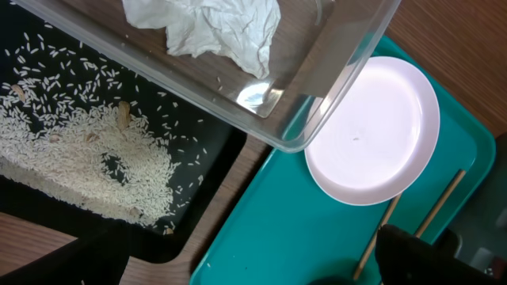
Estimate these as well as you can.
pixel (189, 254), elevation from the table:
0.0 inches
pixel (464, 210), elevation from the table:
0.6 inches
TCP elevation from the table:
8.3 inches
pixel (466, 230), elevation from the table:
1.2 inches
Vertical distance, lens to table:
11.6 inches
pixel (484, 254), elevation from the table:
2.4 inches
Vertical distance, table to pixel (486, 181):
0.8 inches
